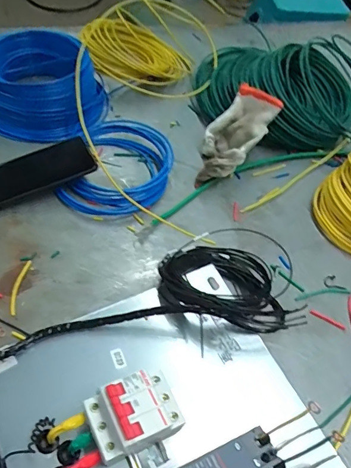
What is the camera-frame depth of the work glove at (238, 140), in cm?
61.6
